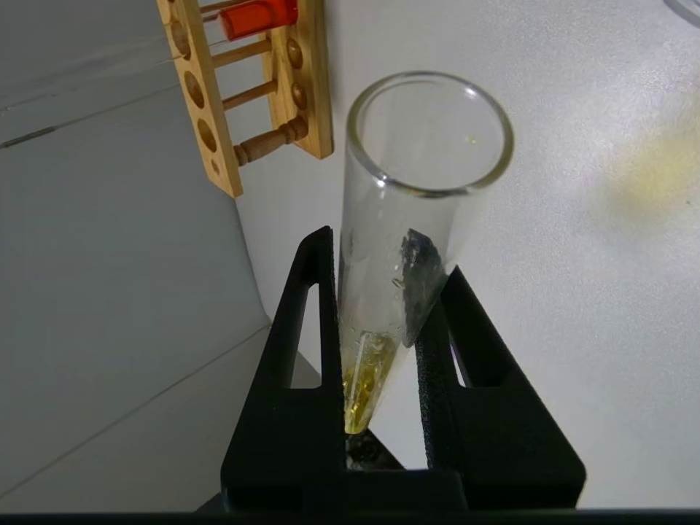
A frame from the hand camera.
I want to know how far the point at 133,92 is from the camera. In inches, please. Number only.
17.9
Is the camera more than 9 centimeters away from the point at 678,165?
Yes.
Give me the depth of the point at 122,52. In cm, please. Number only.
22.9
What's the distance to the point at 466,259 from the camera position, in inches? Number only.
11.5
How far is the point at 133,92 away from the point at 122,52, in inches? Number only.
10.0
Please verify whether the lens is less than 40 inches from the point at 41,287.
Yes.
